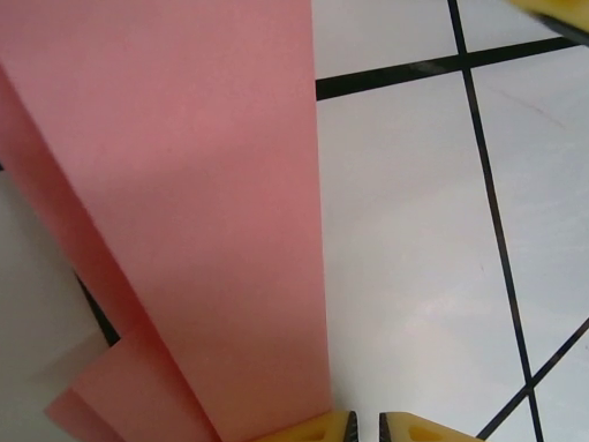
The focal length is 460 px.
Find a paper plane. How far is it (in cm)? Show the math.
Position in the image: (212, 217)
Opposite edges: (52, 235), (321, 220)
Apparent size = sqrt((321 - 52)^2 + (235 - 220)^2) = 269 px
True size: about 3.8 cm
Depth = focal length * true size / apparent size = 460 * 3.8 / 269 = 6.5 cm
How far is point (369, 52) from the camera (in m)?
0.099
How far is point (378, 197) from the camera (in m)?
0.102
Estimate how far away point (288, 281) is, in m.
0.074
